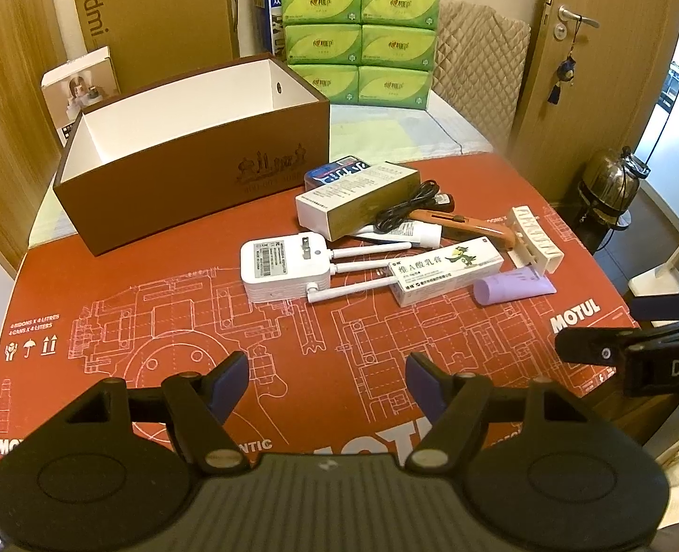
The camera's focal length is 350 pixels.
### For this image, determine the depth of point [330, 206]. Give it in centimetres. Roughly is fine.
35 centimetres.

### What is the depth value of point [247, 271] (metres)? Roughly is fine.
0.33 metres from the camera.

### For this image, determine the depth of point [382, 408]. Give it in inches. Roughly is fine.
Depth: 11 inches.

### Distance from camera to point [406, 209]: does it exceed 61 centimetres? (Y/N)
N.

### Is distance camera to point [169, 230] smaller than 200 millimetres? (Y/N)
N.

